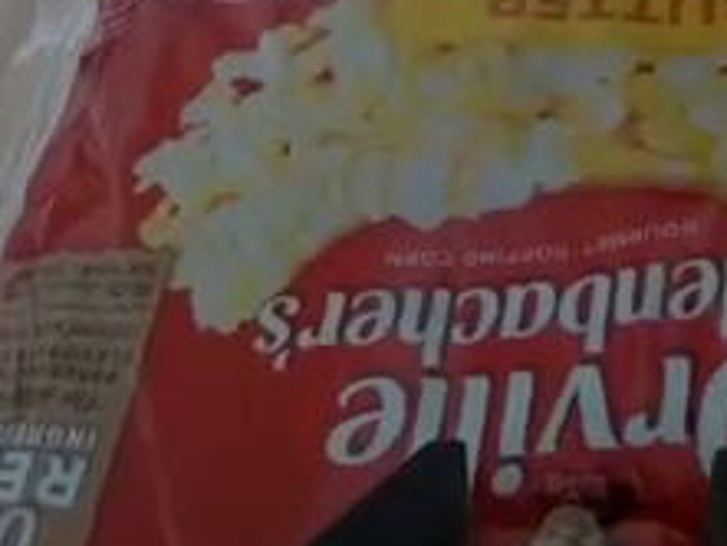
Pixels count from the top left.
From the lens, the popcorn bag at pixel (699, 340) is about 10.4 cm away.
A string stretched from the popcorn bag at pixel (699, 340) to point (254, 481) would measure 4.7 cm.
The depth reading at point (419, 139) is 12.6 cm.
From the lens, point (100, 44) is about 14.9 cm away.
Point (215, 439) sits 11.1 cm from the camera.
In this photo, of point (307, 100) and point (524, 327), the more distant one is point (307, 100).
